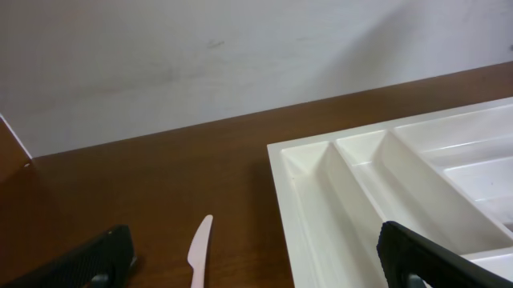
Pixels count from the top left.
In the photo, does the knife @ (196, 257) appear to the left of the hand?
yes

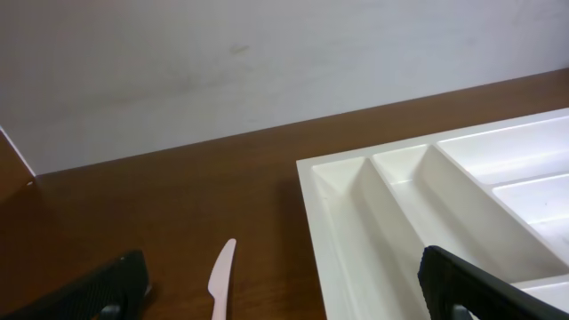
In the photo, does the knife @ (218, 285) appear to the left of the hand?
yes

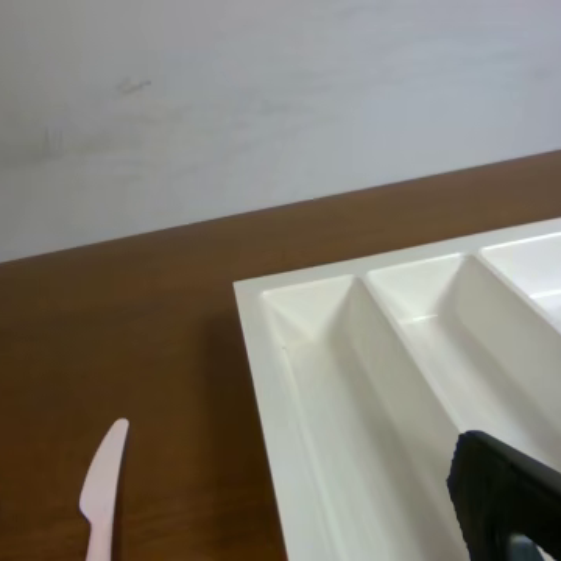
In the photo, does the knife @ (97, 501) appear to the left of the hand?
yes

